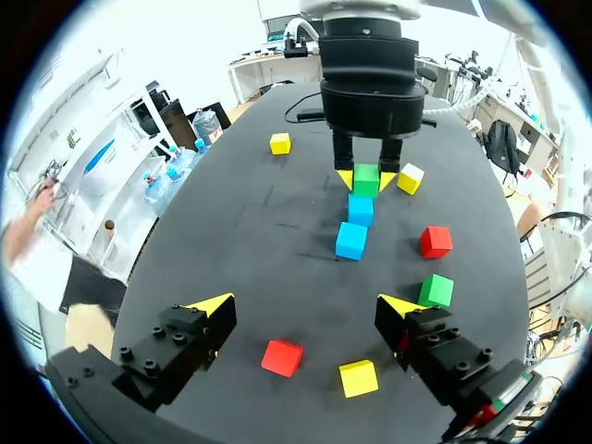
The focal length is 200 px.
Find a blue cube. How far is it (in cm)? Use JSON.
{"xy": [350, 242], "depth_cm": 20.3}
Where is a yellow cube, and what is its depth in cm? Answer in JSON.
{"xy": [358, 375], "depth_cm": 13.0}
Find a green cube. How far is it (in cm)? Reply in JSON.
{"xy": [366, 176], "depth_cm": 21.3}
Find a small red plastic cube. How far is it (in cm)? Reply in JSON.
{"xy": [282, 356], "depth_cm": 14.8}
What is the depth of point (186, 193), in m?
0.33
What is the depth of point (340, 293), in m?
0.20
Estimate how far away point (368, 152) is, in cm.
32.6
